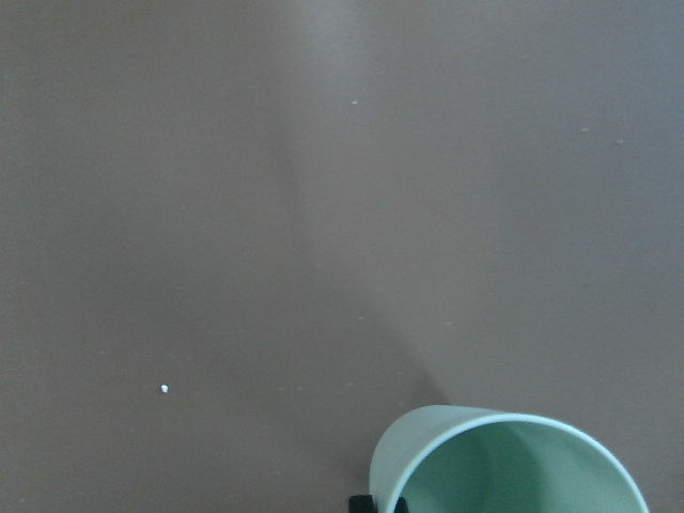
What's the distance to the spot at pixel (596, 33) from the camera position? 26.8 cm
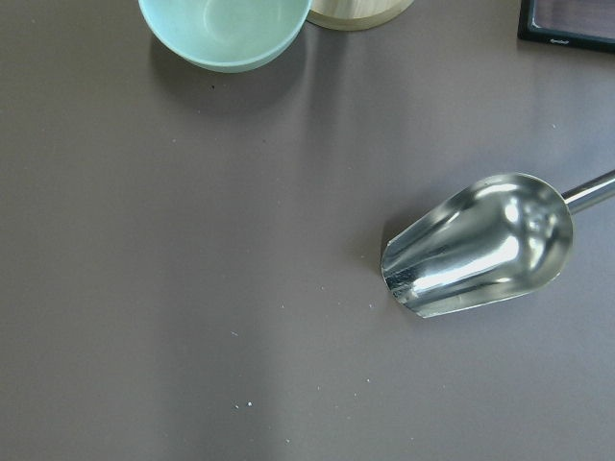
What's the distance to the spot at pixel (478, 394) from the camera position? 37.8 cm
